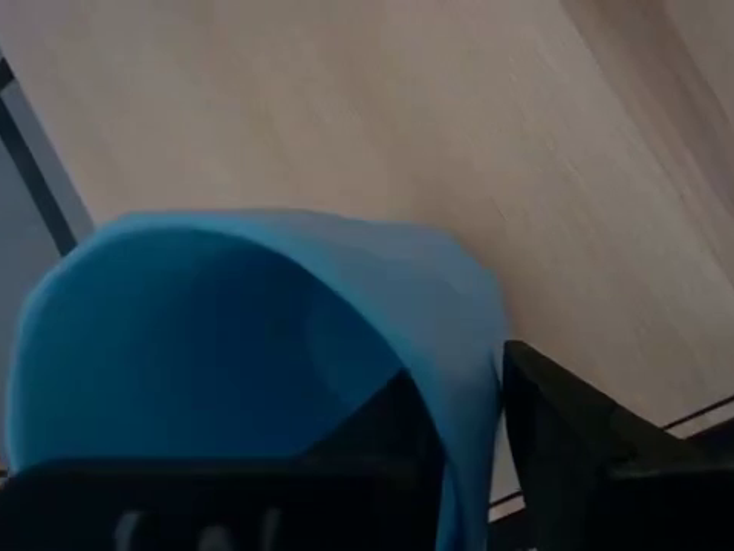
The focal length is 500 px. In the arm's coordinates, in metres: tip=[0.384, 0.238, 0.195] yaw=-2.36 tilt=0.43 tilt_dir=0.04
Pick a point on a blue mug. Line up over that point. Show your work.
Blue mug: pixel (224, 323)
Going straight down, the gripper lands at: (484, 366)
Offset right in the picture ≈ -0.069 m
Offset up in the picture ≈ 0.008 m
Picture right, in the arm's axes = (cos(yaw), sin(yaw)) = (cos(-2.36), sin(-2.36)) = (-0.710, -0.704)
Picture up, in the arm's axes = (-sin(yaw), cos(yaw)) = (0.704, -0.710)
Move = offset right * picture right + offset up * picture up = -0.069 * (-0.710, -0.704) + 0.008 * (0.704, -0.710) = (0.055, 0.043) m
New position = tip + move = (0.384, 0.238) + (0.055, 0.043) = (0.439, 0.281) m
Distance to move = sqrt(0.055^2 + 0.043^2) = 0.070 m
Lined up already (within 0.02 m)? 0.070 >= 0.02, so no
